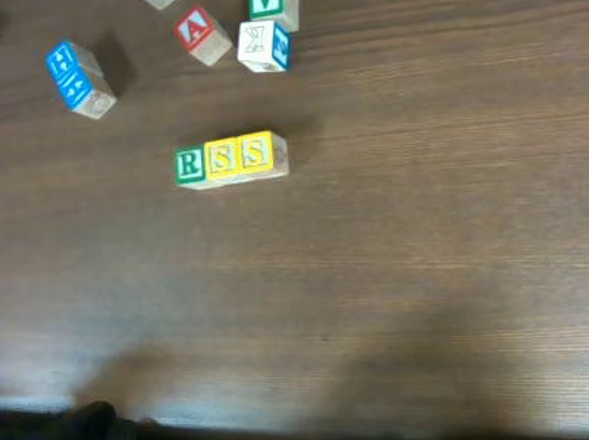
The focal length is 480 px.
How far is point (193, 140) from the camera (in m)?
0.436
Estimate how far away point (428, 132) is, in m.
0.373
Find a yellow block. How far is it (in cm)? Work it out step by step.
Position in the image: (221, 150)
Opposite edges: (220, 139), (224, 178)
Size in pixels = √((224 − 220)² + (178 − 139)²) = 39 px
Physical size ≈ 3.2 cm
Distance = focal length × physical size ÷ size in pixels = 480 × 3.2 ÷ 39 = 39.4 cm
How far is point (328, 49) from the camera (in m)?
0.402
